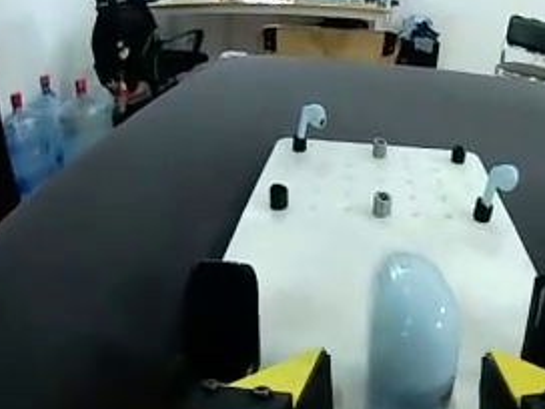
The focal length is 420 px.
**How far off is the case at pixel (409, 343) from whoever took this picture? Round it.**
9 centimetres

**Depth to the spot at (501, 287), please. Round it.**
18 centimetres

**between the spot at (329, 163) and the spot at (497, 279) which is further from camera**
the spot at (329, 163)

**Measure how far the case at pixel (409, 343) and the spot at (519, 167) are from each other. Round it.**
28 centimetres

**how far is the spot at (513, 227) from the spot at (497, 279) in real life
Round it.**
7 centimetres

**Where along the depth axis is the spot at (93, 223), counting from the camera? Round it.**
26 centimetres

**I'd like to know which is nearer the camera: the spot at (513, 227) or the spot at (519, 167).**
the spot at (513, 227)

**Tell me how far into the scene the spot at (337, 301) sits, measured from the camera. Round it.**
18 centimetres

